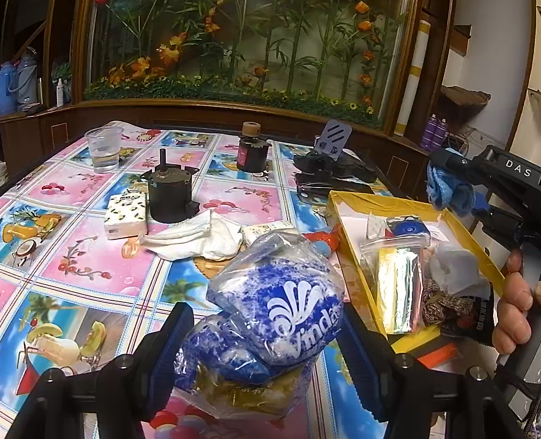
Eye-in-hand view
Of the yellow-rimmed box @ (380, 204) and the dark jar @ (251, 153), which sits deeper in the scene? I'd go with the dark jar.
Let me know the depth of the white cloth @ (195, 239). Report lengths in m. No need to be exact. I'd estimate 0.29 m.
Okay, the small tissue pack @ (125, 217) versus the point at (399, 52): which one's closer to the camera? The small tissue pack @ (125, 217) is closest.
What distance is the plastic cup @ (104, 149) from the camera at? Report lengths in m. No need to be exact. It's 0.41 m away.
